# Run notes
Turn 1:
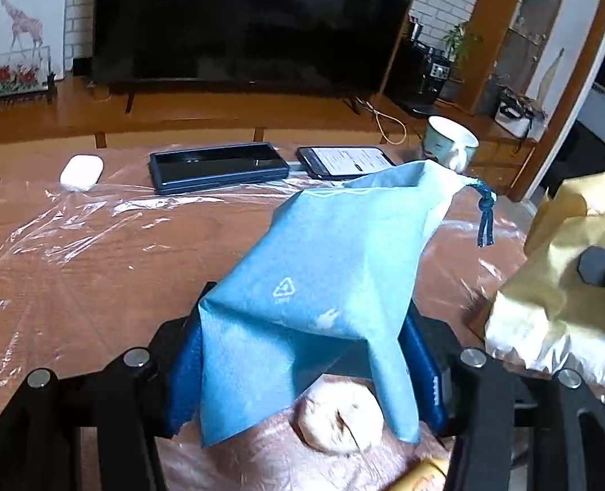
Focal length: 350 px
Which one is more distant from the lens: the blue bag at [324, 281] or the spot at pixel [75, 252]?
the spot at pixel [75, 252]
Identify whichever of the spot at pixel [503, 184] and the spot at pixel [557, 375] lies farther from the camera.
the spot at pixel [503, 184]
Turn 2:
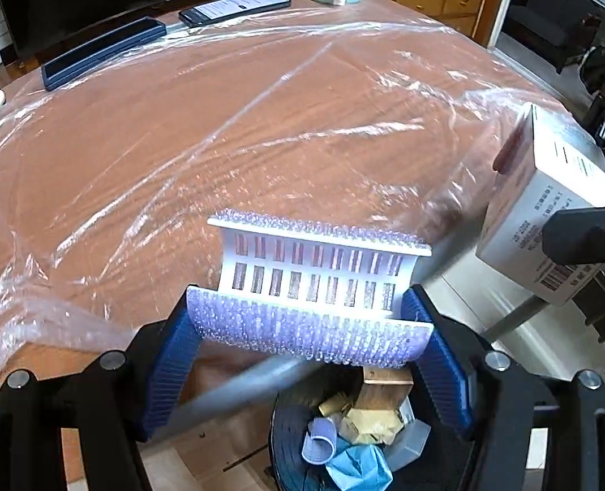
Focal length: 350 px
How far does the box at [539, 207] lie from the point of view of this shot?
9.3cm
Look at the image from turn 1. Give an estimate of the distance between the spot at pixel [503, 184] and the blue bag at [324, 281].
264.6cm
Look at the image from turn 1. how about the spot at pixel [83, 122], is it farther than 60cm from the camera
yes
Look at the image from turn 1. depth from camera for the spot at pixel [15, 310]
20.9cm
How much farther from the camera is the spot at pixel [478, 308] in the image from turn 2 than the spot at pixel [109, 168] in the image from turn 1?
67.0cm
